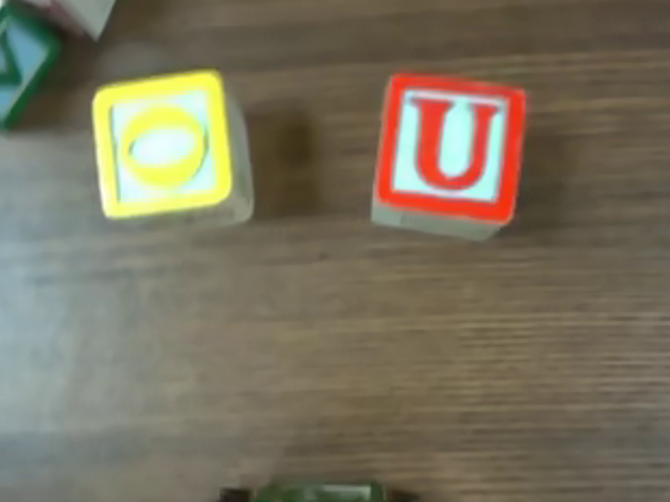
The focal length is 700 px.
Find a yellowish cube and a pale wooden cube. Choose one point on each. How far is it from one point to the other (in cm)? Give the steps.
Yellowish cube: pixel (166, 117), depth ≈ 15.6 cm
Pale wooden cube: pixel (444, 190), depth ≈ 15.0 cm
Offset in the image plane ≈ 6.3 cm
Depth offset = 15.6 − 15.0 = 0.6 cm
Distance = √(offset in the image plane² + depth offset²) = √(6.3² + 0.6²) = 6.3 cm
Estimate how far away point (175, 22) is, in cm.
19.0
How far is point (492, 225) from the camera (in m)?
0.152
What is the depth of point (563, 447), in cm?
17.3
